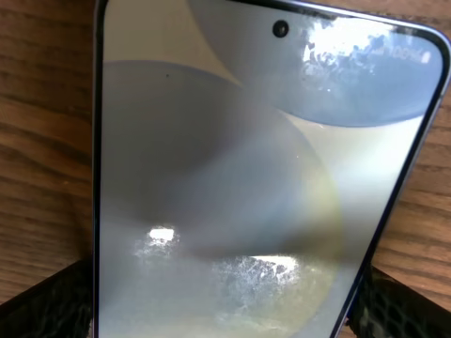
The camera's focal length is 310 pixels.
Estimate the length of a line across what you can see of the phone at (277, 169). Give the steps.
Real size: about 7.7 cm
Opposite edges: (94, 169), (410, 169)
Apparent size = 410 - 94 = 316 px
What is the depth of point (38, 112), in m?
0.077
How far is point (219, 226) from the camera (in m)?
0.079
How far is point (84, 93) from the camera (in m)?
0.075
